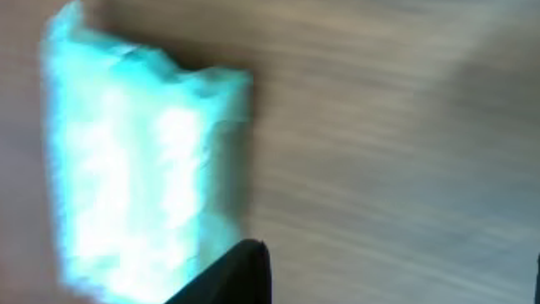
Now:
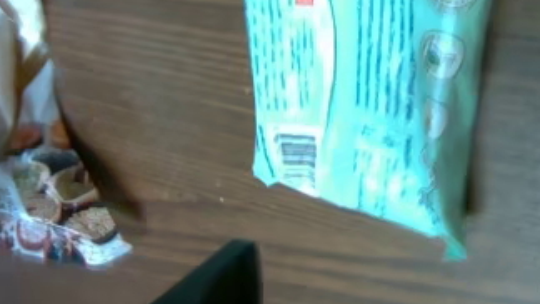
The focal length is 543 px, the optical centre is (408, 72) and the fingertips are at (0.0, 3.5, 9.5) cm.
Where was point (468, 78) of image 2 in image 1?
[218, 214]
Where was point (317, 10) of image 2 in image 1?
[101, 165]
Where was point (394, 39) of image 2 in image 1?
[153, 188]
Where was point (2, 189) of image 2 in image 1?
out of view
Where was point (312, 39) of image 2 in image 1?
[97, 184]
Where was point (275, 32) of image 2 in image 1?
[72, 179]
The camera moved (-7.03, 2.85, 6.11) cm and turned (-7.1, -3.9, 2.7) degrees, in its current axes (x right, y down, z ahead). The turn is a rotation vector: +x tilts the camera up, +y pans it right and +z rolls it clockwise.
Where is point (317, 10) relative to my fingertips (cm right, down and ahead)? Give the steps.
Match in image 1: (101, 165)
Lens distortion: small
With the camera's turn undone = (101, 165) rotated by (7.1, 3.9, -2.7) degrees = (155, 108)
Parallax in x = 155 - 317 = -162 px
Pixels from centre = 155 - 408 = -253 px
Depth = (focal length * move right - pixels from centre * move ahead) / parallax = (543 * (-7.03) - (-253) * 6.11) / (-162) = (-3817.29 - (-1545.83)) / (-162) = -2271.46 / (-162) = 14.0 cm
Right of the camera = (x - centre x) * depth / focal length = (317 - 408) * 14.0 / 543 = -2.3 cm
Down from the camera = (y - centre y) * depth / focal length = (10 - 72) * 14.0 / 543 = -1.6 cm
From the fingertips = (right, down, depth) - fingertips = (-2.3, -1.6, 14.0) - (0.0, 3.5, 9.5) = (-2.3, -5.1, 4.5) cm
Between the fingers? no
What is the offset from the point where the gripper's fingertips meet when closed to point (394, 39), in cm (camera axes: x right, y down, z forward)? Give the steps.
Match in image 1: (153, 188)
Lens distortion: small
With the camera's turn undone = (153, 188) rotated by (7.1, 3.9, -2.7) degrees = (205, 127)
Parallax in x = 205 - 394 = -189 px
Pixels from centre = 205 - 408 = -203 px
Depth = (focal length * move right - pixels from centre * move ahead) / parallax = (543 * (-7.03) - (-203) * 6.11) / (-189) = (-3817.29 - (-1240.33)) / (-189) = -2576.96 / (-189) = 13.6 cm
Right of the camera = (x - centre x) * depth / focal length = (394 - 408) * 13.6 / 543 = -0.4 cm
Down from the camera = (y - centre y) * depth / focal length = (39 - 72) * 13.6 / 543 = -0.8 cm
From the fingertips = (right, down, depth) - fingertips = (-0.4, -0.8, 13.6) - (0.0, 3.5, 9.5) = (-0.4, -4.3, 4.1) cm
Between the fingers? no
